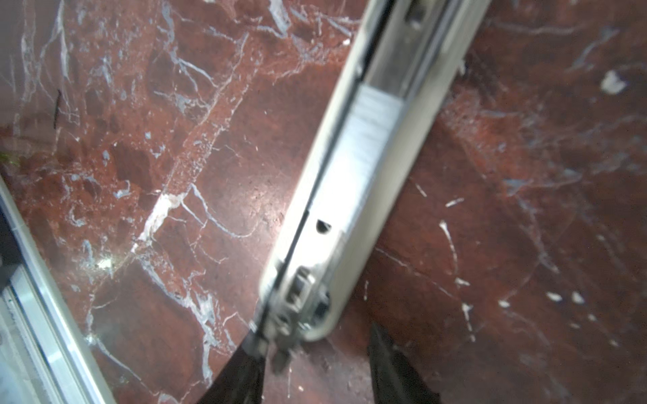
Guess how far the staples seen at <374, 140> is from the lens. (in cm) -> About 8 cm.
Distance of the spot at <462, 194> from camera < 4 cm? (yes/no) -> No
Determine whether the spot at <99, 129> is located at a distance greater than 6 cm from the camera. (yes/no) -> Yes
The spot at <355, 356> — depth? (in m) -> Looks like 0.10 m.
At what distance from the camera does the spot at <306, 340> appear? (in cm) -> Its depth is about 11 cm.
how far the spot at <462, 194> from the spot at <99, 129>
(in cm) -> Straight line: 20 cm.
